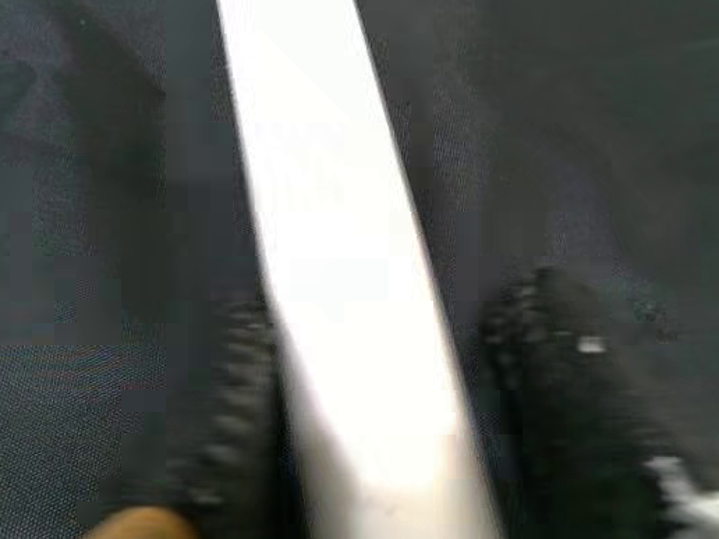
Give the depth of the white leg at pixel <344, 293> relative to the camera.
Roughly 0.088 m
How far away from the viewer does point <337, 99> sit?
Roughly 0.108 m
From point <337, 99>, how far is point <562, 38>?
Roughly 0.059 m
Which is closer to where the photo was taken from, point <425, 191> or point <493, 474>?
Point <493, 474>
